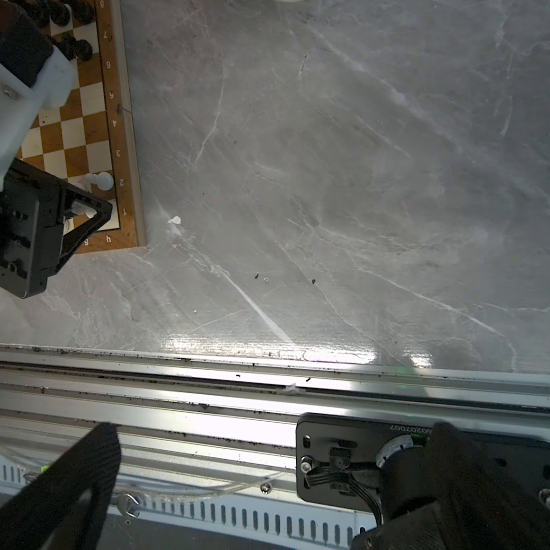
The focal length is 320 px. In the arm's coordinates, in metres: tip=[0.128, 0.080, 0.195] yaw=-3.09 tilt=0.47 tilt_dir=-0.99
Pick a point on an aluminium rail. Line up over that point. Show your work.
Aluminium rail: at (271, 390)
Where the gripper would land: (323, 304)
Gap right in the picture ≈ -0.048 m
Gap up in the picture ≈ -0.083 m
Picture right, in the arm's axes = (cos(yaw), sin(yaw)) = (cos(-3.09), sin(-3.09)) = (-0.999, -0.052)
Picture up, in the arm's axes = (-sin(yaw), cos(yaw)) = (0.052, -0.999)
Move = gap right × picture right + gap up × picture up = -0.048 × (-0.999, -0.052) + (-0.083) × (0.052, -0.999) = (0.044, 0.085) m
New position = tip + move = (0.128, 0.080) + (0.044, 0.085) = (0.172, 0.165) m
Distance to move = √(0.044² + 0.085²) = 0.096 m
Lined up before the move (within 0.02 m)? 0.096 ≥ 0.02, so no
